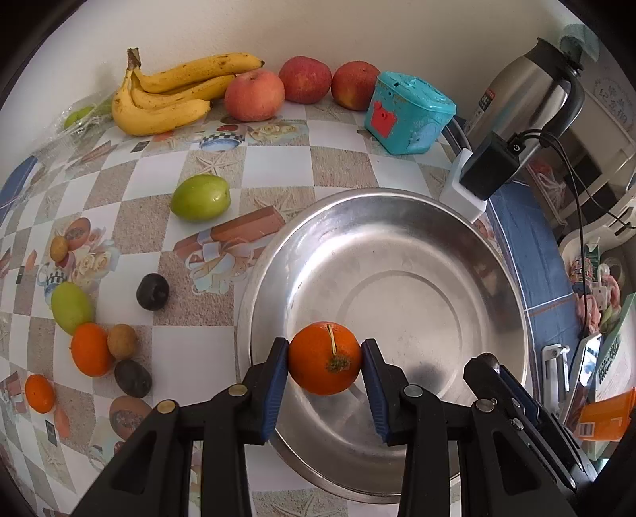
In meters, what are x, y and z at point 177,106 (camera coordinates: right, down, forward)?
(-0.171, -0.205, 0.196)

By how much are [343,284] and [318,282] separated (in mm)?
19

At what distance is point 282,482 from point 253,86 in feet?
1.166

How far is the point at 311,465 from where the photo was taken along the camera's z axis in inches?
4.20

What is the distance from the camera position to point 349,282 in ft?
0.601

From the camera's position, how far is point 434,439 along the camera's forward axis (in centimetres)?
5.2

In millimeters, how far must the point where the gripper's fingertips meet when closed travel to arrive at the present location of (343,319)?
45

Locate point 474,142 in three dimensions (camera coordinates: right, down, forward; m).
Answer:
(0.237, -0.215, 0.282)

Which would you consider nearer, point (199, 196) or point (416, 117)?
point (199, 196)

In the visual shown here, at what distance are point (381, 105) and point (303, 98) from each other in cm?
10.9

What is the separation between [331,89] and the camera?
26.4cm

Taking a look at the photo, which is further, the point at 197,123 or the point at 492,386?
the point at 197,123

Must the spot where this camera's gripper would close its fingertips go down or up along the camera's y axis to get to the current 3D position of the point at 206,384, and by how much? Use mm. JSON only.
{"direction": "down", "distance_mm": 35}

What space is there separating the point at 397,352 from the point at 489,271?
0.385 ft

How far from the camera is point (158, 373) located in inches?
5.35

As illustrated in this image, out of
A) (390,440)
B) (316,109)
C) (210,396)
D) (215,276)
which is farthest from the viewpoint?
(316,109)

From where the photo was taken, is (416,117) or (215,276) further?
(416,117)

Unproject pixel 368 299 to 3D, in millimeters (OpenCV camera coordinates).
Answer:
(35, 14, 181)

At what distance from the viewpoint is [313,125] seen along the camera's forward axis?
250 mm

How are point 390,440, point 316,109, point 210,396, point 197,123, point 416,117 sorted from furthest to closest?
point 316,109
point 197,123
point 416,117
point 210,396
point 390,440

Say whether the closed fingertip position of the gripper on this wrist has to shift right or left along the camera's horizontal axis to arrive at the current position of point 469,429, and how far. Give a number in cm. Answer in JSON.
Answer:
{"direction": "right", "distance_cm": 4.9}

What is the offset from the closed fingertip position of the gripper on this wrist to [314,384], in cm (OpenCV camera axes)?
(-0.3, 1.2, -2.9)

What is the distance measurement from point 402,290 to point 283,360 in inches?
4.81

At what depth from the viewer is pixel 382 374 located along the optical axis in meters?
0.088

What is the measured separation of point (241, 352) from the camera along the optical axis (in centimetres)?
12.3

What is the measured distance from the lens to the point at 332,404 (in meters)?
0.149

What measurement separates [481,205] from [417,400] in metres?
0.233
